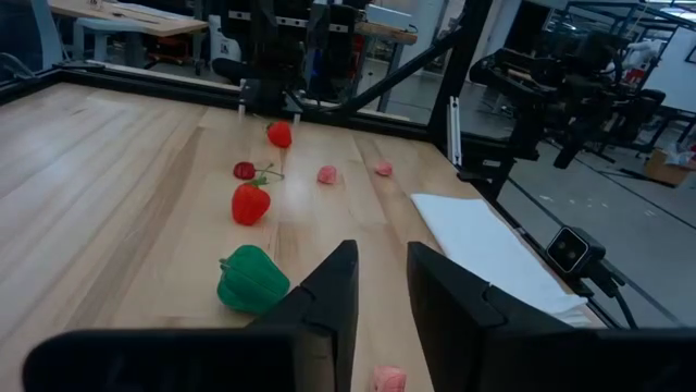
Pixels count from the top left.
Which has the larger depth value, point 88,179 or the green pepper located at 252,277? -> point 88,179
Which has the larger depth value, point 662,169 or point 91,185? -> point 662,169
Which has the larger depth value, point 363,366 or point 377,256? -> point 377,256
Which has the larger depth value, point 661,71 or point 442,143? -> point 661,71
